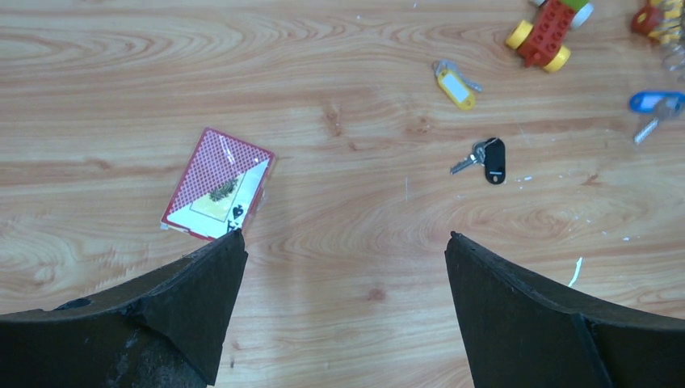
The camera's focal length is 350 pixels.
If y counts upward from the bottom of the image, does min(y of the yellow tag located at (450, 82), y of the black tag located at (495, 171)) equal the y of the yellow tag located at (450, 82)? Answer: no
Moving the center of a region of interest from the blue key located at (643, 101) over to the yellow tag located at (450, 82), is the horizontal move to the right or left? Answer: left
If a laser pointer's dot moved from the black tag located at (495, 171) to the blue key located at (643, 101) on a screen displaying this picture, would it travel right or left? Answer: right
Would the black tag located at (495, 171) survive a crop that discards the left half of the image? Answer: yes
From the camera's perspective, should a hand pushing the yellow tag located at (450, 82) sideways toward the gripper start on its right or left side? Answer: right
